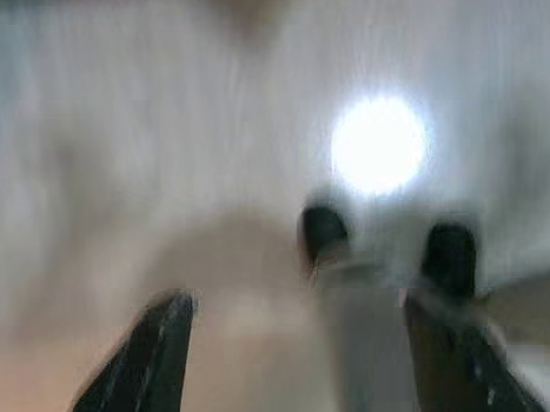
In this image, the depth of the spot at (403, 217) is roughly 0.658 m.
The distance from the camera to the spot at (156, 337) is 0.085 m.
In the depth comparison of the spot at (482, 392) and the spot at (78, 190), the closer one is the spot at (482, 392).
